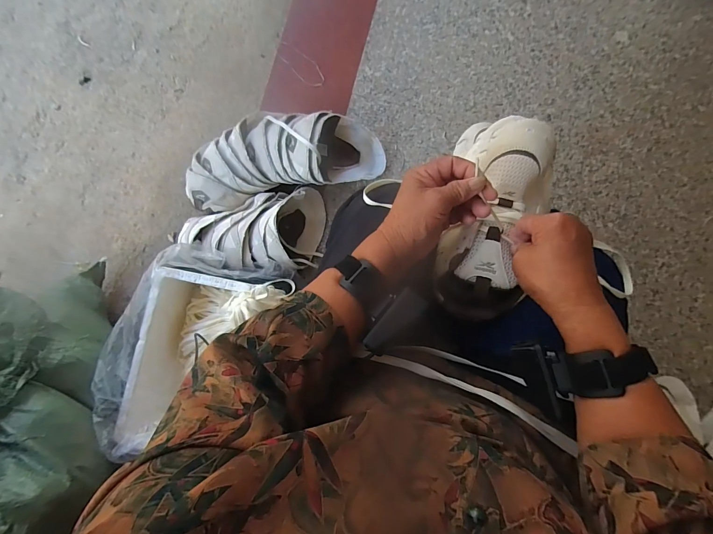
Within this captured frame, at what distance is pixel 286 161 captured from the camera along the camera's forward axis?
2.439 feet

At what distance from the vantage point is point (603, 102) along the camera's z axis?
0.879 m

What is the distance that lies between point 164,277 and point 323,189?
407 mm

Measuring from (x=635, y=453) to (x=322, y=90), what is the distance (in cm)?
91.7

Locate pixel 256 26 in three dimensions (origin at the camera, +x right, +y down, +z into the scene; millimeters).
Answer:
(-278, -668, 948)

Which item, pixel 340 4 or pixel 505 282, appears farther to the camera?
pixel 340 4

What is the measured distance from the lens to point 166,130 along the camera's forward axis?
3.075ft

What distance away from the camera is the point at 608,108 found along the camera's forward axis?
2.875 ft

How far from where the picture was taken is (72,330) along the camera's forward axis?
2.321 ft

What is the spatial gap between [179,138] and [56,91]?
460 millimetres

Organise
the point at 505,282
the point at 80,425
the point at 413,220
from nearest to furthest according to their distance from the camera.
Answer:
the point at 413,220 < the point at 505,282 < the point at 80,425

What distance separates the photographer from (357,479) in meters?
0.217

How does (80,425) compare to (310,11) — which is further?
(310,11)

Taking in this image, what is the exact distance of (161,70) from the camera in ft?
3.221

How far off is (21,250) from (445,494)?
4.121 ft

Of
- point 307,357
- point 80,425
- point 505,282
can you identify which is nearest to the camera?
point 307,357

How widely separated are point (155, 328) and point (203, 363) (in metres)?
0.506

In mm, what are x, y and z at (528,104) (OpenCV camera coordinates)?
(441, -416, 874)

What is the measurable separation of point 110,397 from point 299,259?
44.7 cm

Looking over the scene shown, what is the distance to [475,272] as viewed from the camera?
0.378 metres

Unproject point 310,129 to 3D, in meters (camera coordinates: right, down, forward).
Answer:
(-0.098, -0.293, 0.726)

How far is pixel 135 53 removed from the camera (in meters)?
1.010

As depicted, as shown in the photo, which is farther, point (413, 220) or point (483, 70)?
point (483, 70)
